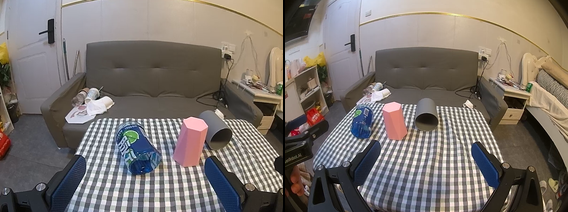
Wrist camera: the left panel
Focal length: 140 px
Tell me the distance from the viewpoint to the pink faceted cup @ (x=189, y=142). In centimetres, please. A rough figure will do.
27
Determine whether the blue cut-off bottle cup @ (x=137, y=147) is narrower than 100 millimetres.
Yes
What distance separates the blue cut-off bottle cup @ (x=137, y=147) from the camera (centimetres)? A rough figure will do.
26
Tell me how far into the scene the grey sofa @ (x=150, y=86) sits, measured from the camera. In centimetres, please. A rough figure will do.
113
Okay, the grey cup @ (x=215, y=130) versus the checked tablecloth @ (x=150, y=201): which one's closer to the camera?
checked tablecloth
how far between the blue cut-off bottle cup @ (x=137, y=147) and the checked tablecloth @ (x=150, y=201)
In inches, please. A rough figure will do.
4
